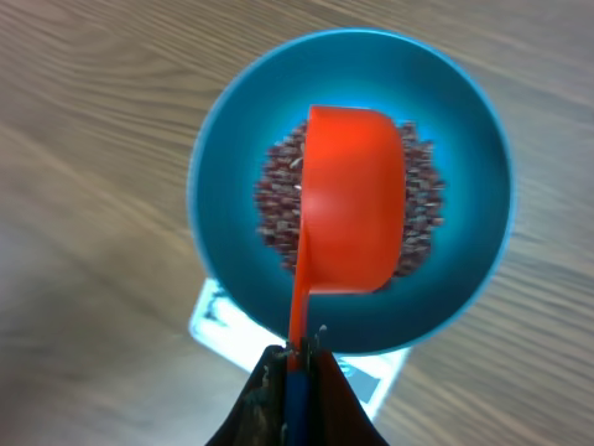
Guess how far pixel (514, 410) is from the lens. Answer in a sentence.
Pixel (514, 410) has a depth from the camera of 10.8 in.
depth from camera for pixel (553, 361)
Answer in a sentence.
From where the picture was taken, pixel (553, 361) is about 10.5 in away.
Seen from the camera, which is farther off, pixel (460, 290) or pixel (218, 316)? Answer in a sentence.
Of pixel (460, 290) and pixel (218, 316), the one with the larger depth is pixel (218, 316).
